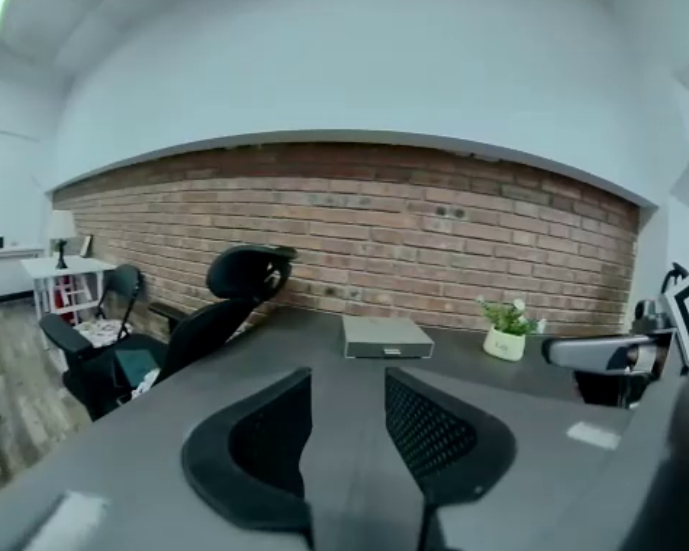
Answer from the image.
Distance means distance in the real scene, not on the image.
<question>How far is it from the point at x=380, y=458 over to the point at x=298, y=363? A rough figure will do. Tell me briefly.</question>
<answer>roughly 274 millimetres</answer>
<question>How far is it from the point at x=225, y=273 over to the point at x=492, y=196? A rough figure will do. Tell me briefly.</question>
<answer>roughly 890 millimetres</answer>
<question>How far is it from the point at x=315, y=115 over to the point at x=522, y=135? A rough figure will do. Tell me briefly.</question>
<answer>roughly 701 millimetres</answer>
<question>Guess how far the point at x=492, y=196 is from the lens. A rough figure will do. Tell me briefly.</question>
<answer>The point at x=492, y=196 sits about 691 millimetres away.</answer>
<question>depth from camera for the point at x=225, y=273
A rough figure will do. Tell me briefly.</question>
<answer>About 449 millimetres from the camera.</answer>
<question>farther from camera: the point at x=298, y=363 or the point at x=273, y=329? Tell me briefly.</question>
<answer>I think the point at x=273, y=329.</answer>
